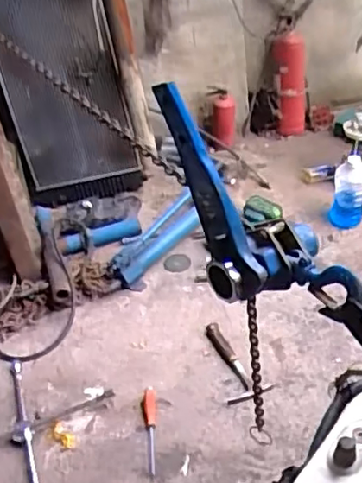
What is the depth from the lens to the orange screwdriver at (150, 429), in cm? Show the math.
Edge pixels: (150, 387), (149, 476)
True size across the line of sight ≈ 22.8 cm
Size in the image = √((150 − 149)² + (476 − 387)²) = 89 px
Focal length ≈ 620 px
Depth = focal length × true size ÷ size in the image = 620 × 22.8 ÷ 89 = 158.8 cm
